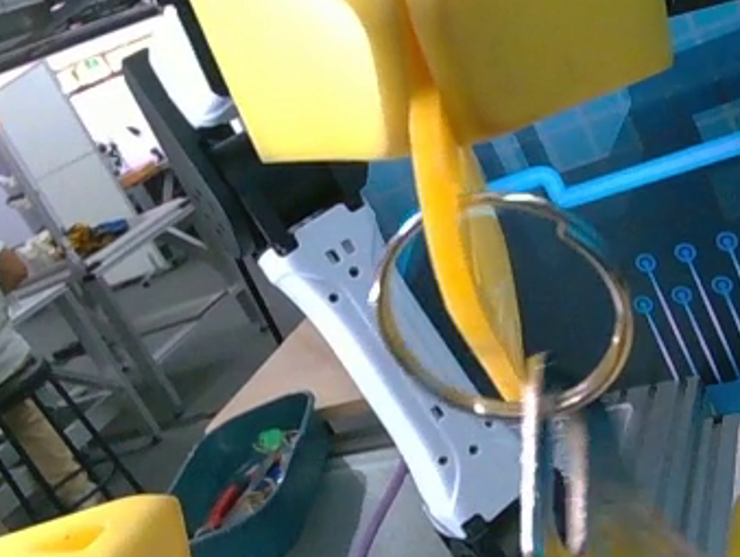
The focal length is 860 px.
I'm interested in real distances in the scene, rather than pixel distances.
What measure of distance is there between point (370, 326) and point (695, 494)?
13.40 inches

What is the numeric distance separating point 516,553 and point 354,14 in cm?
46.1

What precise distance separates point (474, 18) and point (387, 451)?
89.8cm

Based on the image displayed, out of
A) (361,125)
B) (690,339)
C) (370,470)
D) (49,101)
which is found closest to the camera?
(361,125)

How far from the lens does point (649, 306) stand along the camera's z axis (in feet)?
2.500

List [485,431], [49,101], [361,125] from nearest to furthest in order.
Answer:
[361,125] < [485,431] < [49,101]

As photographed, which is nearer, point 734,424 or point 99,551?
point 99,551

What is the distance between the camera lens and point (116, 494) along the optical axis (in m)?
3.376

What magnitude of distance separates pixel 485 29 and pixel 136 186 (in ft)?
15.616

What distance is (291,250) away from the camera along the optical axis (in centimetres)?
46.7

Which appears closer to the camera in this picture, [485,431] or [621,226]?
[485,431]

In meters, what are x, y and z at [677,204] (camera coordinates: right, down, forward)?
(0.261, -0.063, 0.702)

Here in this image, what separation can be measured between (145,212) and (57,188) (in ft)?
1.483

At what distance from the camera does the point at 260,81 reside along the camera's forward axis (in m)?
0.088

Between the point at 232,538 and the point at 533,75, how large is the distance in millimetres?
806

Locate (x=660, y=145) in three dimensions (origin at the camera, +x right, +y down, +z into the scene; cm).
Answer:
(24.0, -11.0, 68.4)

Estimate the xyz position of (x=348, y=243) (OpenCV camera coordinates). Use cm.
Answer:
(-1.1, -2.0, 48.1)

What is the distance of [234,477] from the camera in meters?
1.019

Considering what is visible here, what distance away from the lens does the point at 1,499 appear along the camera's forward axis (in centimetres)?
344.4

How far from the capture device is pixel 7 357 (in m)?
3.029

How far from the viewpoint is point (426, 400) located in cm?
48.4

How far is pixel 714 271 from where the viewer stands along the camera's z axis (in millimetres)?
719

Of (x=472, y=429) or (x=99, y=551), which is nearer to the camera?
(x=99, y=551)
